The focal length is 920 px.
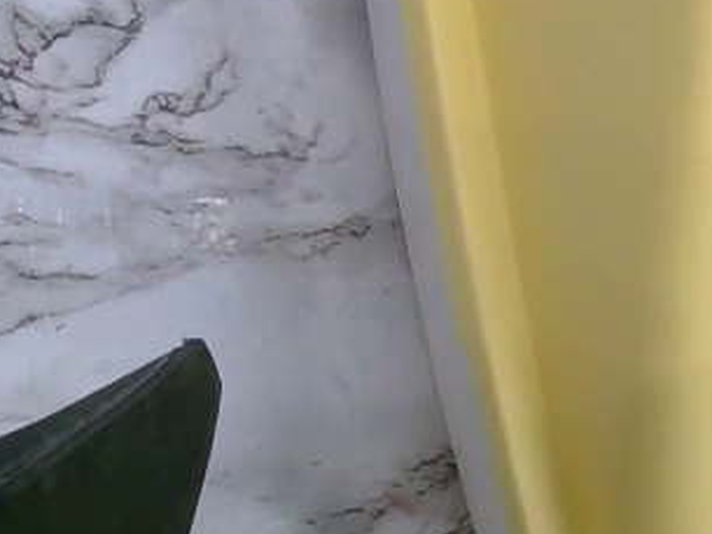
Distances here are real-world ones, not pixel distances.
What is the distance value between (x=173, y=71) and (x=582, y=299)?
0.447 ft

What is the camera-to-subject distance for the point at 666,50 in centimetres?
15.0

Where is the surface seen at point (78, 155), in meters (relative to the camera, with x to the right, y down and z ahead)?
(-0.069, -0.028, 0.244)

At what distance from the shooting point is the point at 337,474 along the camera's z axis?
262mm

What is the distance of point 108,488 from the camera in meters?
0.117

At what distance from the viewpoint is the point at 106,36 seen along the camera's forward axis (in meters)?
0.249

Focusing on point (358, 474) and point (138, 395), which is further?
point (358, 474)

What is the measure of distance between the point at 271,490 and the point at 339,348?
0.043m

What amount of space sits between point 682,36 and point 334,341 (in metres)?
0.145

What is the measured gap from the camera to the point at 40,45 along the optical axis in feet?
0.798

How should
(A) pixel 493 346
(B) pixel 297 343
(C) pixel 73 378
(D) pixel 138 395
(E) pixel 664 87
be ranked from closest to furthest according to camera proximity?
(D) pixel 138 395 → (E) pixel 664 87 → (A) pixel 493 346 → (C) pixel 73 378 → (B) pixel 297 343

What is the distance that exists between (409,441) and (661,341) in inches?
4.79

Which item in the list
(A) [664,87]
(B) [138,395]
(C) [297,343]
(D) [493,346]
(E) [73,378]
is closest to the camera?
(B) [138,395]

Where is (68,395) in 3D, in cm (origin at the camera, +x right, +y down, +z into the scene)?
(-6.9, 3.1, 23.9)

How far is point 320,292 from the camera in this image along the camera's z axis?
265 millimetres

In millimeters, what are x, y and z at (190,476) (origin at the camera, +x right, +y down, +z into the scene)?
(-24, 32, 145)

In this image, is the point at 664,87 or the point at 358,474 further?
the point at 358,474

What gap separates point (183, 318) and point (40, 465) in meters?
0.148

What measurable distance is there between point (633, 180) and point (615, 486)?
62 mm

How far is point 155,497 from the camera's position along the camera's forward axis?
131mm

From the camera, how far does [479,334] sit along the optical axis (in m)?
0.183

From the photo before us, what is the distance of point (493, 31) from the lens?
185 millimetres

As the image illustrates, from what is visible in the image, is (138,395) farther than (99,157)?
No
